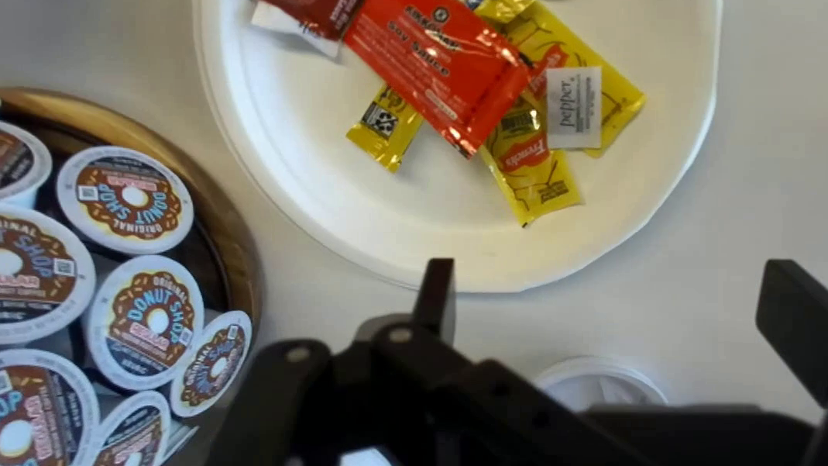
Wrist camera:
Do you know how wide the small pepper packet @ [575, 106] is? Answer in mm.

25

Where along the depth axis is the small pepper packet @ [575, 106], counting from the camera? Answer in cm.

26

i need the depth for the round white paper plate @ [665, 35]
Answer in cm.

25

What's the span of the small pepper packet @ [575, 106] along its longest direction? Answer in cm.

4

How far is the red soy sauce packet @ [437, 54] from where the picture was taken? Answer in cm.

24

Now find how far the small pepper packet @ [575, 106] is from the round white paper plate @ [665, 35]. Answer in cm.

5

